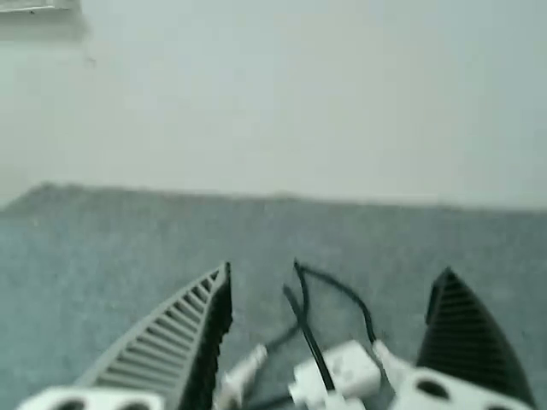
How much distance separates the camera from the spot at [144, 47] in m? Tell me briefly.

Looks like 0.439 metres.

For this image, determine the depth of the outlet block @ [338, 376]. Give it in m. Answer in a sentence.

It's roughly 0.241 metres from the lens.

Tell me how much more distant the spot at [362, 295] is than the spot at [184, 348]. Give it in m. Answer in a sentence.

The gap is 0.243 metres.

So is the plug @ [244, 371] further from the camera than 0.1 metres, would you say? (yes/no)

Yes.

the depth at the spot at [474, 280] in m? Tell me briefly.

Close to 0.336 metres.

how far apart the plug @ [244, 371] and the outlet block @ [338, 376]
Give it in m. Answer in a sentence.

They're about 0.063 metres apart.

